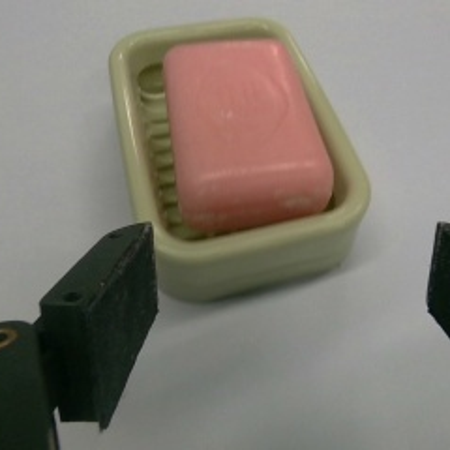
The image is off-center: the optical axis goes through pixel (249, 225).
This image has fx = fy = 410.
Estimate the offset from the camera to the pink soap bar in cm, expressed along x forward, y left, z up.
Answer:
(13.6, -0.1, 2.0)
